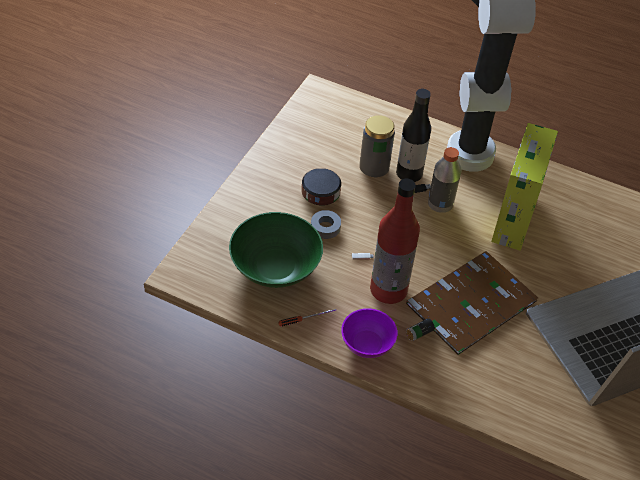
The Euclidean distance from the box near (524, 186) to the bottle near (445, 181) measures 0.2 metres.
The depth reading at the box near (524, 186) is 1.9 metres.
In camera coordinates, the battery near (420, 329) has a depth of 1.8 metres.
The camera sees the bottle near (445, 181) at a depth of 2.0 metres.
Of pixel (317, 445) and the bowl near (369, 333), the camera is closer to the bowl near (369, 333).
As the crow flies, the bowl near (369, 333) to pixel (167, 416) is 0.9 metres.
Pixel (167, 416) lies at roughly 2.5 metres from the camera.
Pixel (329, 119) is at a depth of 2.2 metres.
